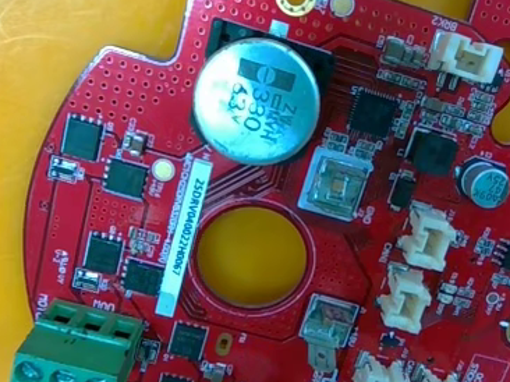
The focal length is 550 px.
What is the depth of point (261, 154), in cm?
7.8
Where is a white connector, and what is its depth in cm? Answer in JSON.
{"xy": [447, 52], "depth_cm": 7.8}
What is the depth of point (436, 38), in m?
0.080
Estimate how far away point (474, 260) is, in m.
0.092
